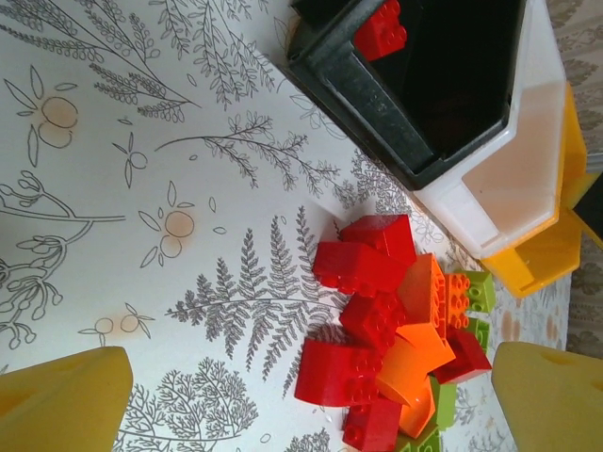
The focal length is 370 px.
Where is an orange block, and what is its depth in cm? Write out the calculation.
Position in the image: (415, 416)
Edge pixels: (403, 432), (432, 389)
Size in pixels = sqrt((432 - 403)^2 + (432 - 389)^2) = 52 px
Real size ≈ 3.7 cm
Distance = focal length * real size / size in pixels = 370 * 3.7 / 52 = 26.3 cm
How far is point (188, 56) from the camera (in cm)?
15.8
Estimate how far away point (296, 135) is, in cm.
20.3
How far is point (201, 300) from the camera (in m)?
0.16
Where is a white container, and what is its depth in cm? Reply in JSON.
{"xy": [495, 197], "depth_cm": 32.1}
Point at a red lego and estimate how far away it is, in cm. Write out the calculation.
Position in the image: (337, 374)
Edge pixels: (334, 406), (344, 344)
Size in pixels = sqrt((344 - 334)^2 + (406 - 344)^2) = 63 px
Real size ≈ 3.2 cm
Distance = focal length * real size / size in pixels = 370 * 3.2 / 63 = 18.8 cm
